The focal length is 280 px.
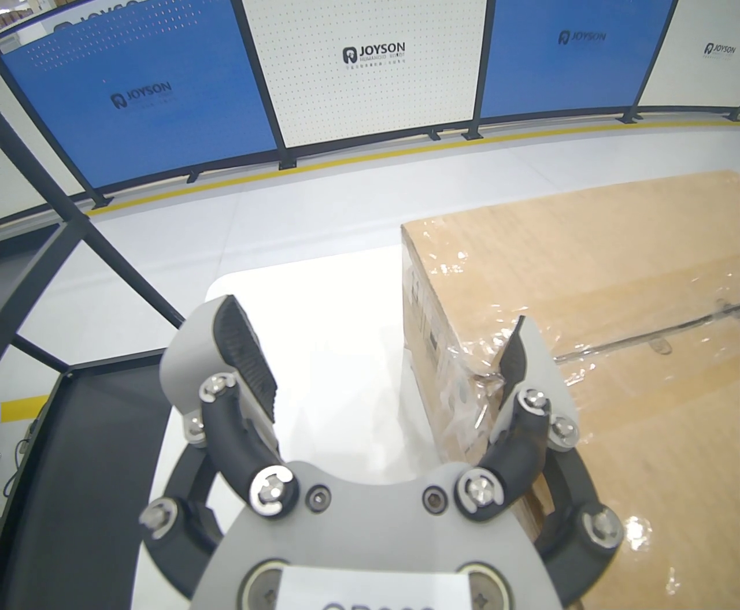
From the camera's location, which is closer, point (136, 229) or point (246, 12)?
point (246, 12)

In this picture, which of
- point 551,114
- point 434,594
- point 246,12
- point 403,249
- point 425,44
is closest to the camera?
point 434,594

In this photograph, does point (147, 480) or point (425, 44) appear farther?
point (425, 44)

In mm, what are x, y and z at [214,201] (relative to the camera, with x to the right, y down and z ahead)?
(-1129, -718, 1867)

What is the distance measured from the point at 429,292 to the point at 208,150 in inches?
96.11

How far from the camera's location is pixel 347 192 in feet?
5.924

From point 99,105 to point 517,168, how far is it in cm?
273.8

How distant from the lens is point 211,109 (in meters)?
1.742

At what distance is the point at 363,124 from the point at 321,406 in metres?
2.251

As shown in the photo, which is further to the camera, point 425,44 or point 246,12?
point 425,44

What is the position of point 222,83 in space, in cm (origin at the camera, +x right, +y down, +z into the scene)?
(-97.3, -139.6, 164.5)

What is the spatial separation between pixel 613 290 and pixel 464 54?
238.9 centimetres

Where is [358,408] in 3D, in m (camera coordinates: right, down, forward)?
(-0.018, 0.104, 0.275)

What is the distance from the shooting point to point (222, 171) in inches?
83.75

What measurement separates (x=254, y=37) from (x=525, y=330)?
224.6 centimetres

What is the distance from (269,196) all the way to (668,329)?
2066 mm

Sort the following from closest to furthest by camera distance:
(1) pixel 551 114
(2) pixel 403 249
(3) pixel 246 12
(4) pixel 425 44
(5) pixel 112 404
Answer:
(2) pixel 403 249, (5) pixel 112 404, (3) pixel 246 12, (4) pixel 425 44, (1) pixel 551 114

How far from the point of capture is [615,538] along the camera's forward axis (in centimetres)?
5.6

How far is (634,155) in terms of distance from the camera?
6.176 feet

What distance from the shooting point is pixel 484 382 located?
11.8 cm

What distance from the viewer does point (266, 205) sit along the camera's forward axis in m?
1.782

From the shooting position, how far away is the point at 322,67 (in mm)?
1691

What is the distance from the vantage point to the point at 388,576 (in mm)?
44
